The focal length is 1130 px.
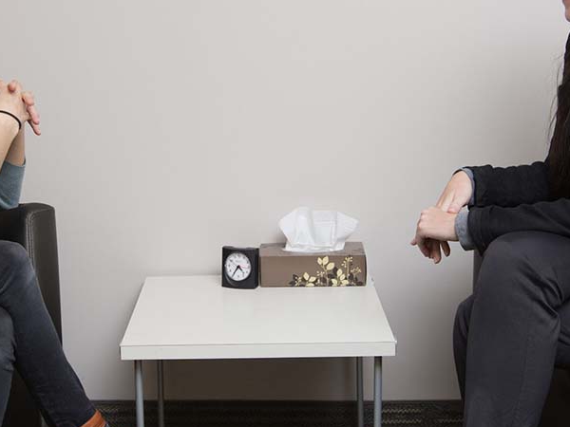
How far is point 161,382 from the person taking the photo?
2.44 m

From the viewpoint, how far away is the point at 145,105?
8.25ft

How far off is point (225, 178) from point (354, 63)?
383 mm

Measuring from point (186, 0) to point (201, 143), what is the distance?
0.31 metres

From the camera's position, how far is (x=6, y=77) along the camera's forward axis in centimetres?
252

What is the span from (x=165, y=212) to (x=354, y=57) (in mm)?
543

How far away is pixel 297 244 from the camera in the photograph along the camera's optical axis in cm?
244

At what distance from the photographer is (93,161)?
254 centimetres

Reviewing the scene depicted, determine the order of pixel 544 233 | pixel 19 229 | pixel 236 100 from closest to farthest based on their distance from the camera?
pixel 544 233
pixel 19 229
pixel 236 100

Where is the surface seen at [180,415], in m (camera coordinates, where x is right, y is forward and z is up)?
(-0.24, 2.61, -0.47)

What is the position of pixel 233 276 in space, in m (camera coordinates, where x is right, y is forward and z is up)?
(-0.11, 2.39, -0.13)

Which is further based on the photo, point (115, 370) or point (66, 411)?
point (115, 370)

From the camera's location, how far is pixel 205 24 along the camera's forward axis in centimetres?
248

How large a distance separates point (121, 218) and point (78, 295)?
21 centimetres

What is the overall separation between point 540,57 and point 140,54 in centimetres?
87

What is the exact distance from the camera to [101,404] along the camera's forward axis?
262 centimetres

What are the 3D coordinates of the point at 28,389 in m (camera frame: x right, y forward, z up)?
(-0.46, 1.99, -0.31)

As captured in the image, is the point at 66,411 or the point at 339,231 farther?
the point at 339,231

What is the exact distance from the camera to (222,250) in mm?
2422

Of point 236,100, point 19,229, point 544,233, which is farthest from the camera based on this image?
point 236,100

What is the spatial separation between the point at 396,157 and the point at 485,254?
0.80m

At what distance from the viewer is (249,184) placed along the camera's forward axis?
2541 millimetres

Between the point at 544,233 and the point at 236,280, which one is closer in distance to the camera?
the point at 544,233
